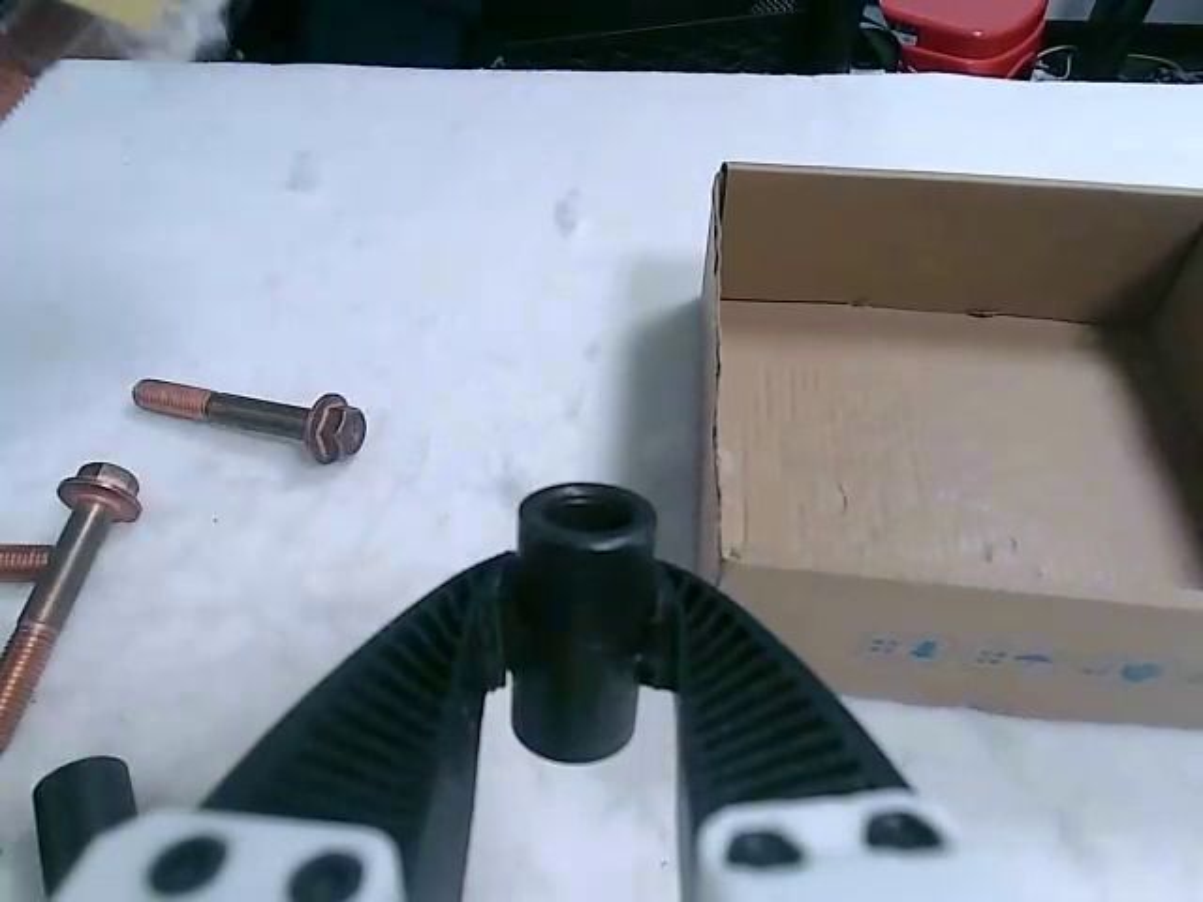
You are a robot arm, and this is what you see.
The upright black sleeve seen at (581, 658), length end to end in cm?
4.1 centimeters
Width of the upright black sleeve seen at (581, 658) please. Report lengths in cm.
2.5 centimeters
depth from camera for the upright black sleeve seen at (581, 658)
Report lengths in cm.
11.9 centimeters
